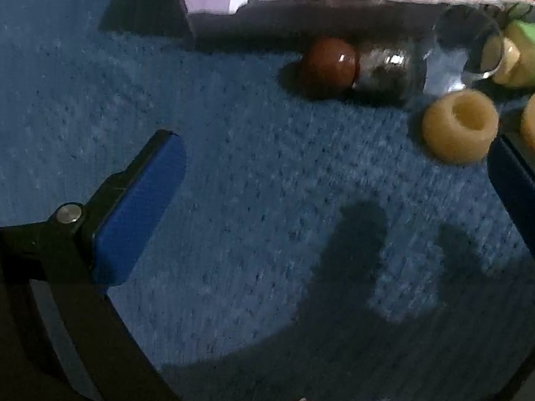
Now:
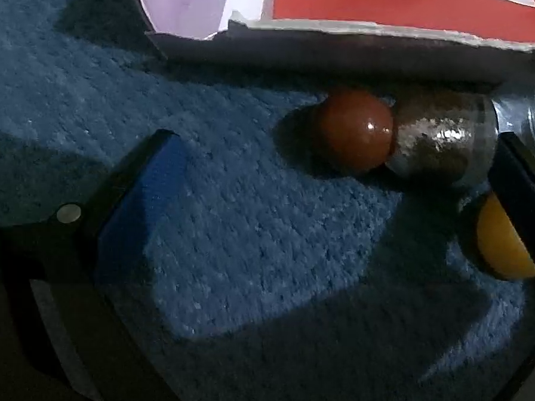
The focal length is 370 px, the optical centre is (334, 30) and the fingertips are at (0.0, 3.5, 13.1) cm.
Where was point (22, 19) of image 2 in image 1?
[67, 26]
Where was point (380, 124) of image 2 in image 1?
[348, 58]
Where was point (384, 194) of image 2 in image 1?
[357, 108]
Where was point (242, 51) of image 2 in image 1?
[252, 24]
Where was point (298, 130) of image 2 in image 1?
[293, 73]
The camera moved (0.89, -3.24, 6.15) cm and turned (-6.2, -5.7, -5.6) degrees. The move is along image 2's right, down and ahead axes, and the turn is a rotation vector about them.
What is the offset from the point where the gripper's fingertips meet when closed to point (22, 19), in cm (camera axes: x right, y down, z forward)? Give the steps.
Match in image 1: (67, 26)
Lens distortion: too large to triangulate
Depth ≈ 12.9 cm
Right of the camera ≈ -14.8 cm
Down from the camera ≈ -0.5 cm
From the fingertips = (right, down, depth) - fingertips = (-14.8, -0.5, 12.9) - (0.0, 3.5, 13.1) = (-14.8, -4.0, -0.2) cm
Between the fingers? no
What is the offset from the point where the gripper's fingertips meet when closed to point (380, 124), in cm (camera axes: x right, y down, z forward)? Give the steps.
Match in image 1: (348, 58)
Lens distortion: small
With the camera's turn undone = (348, 58) rotated by (6.2, 5.7, 5.6) degrees = (384, 21)
Shift in y = 21 - 124 = -103 px
Pixels from centre = 21 - 30 = -9 px
Depth = (focal length * move down - pixels from centre * move ahead) / shift = (370 * (-3.24) - (-9) * 6.15) / (-103) = (-1198.8 - (-55.35)) / (-103) = -1143.45 / (-103) = 11.1 cm
Right of the camera = (x - centre x) * depth / focal length = (380 - 334) * 11.1 / 370 = 1.4 cm
Down from the camera = (y - centre y) * depth / focal length = (124 - 30) * 11.1 / 370 = 2.8 cm
From the fingertips = (right, down, depth) - fingertips = (1.4, 2.8, 11.1) - (0.0, 3.5, 13.1) = (1.4, -0.7, -2.0) cm
Between the fingers? maybe
